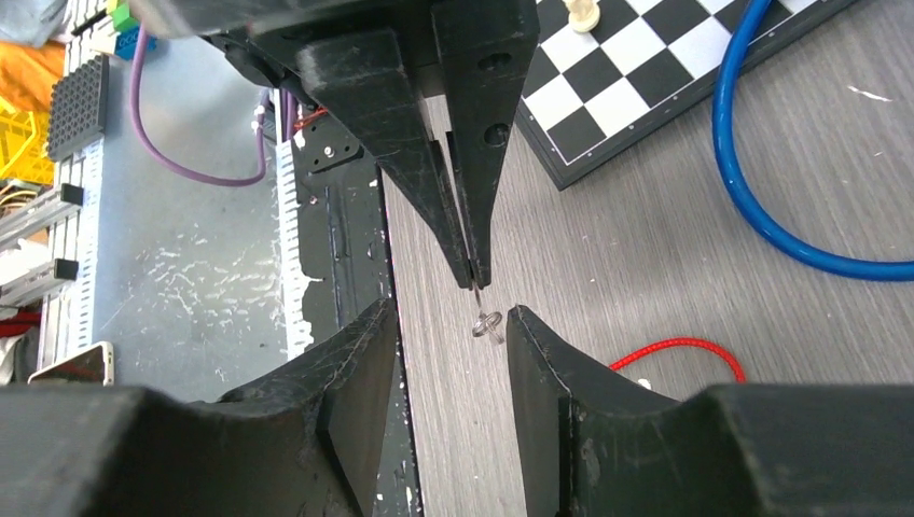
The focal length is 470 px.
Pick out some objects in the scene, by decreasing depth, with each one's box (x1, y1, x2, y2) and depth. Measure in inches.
1. yellow plastic basket: [0, 111, 54, 185], 77.9 in
2. dark gray foam block: [47, 55, 109, 162], 28.1 in
3. blue plastic block: [114, 27, 156, 60], 26.9 in
4. black and white chessboard: [517, 0, 853, 188], 14.3 in
5. blue cable: [712, 0, 914, 281], 12.2 in

